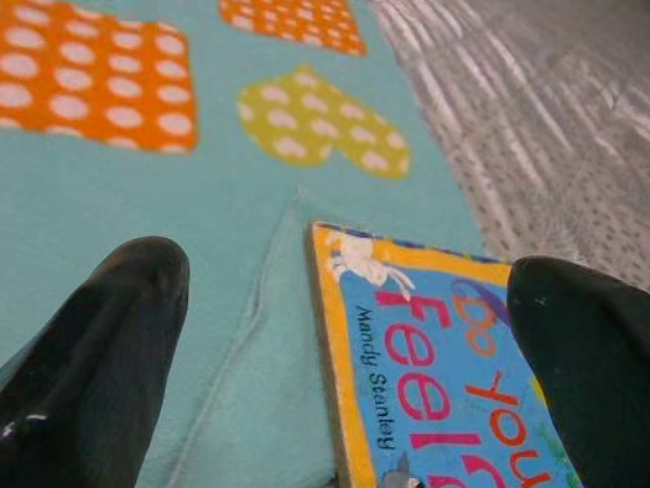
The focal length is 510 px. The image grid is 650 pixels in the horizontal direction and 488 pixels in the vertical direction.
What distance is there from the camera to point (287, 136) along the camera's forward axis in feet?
1.074

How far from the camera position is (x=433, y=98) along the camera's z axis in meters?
0.453

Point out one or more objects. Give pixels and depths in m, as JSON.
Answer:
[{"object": "book", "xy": [452, 413], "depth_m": 0.224}]

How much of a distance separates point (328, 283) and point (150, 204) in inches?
3.79

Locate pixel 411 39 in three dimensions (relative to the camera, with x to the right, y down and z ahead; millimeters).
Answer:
(92, -216, 524)

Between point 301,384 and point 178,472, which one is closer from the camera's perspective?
point 178,472

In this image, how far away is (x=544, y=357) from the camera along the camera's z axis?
89 mm

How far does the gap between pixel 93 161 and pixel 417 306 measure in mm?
182

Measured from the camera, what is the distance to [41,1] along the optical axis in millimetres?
321

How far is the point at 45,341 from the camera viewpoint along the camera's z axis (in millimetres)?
64

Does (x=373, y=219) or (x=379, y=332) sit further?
(x=373, y=219)

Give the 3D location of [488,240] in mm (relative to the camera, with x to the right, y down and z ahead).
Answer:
(112, -2, 344)

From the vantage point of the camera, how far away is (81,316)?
0.068 m

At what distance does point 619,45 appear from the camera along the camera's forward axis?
883mm

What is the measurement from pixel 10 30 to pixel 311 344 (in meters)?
0.259

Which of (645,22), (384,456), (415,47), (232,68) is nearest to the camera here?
(384,456)

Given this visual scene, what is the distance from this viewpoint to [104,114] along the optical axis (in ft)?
0.908

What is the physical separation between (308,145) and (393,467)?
0.679 ft
